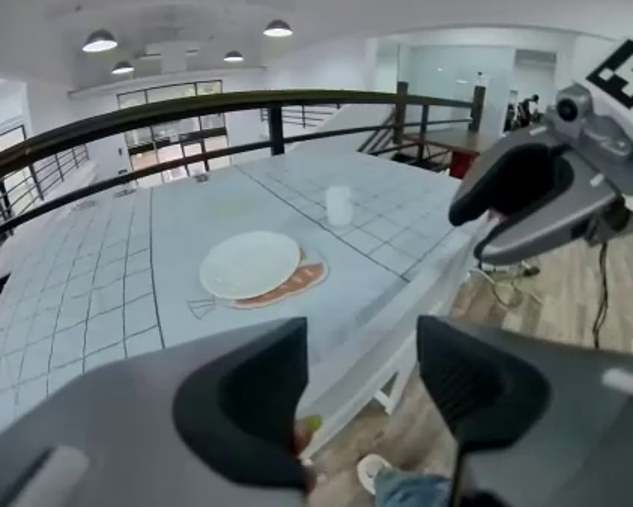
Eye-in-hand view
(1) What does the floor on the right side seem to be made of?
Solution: Wood or wood-look planks
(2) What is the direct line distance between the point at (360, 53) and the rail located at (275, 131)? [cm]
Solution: about 369 cm
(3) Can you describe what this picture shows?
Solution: A wide-angle view past dark gripper jaws shows a table with a grid-patterned cover holding a white plate and a white cup-like object, with railings and hanging lamps in a bright room behind it.
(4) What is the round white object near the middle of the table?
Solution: A plate
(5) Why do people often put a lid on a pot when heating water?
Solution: The lid keeps heat in, so the water boils faster.
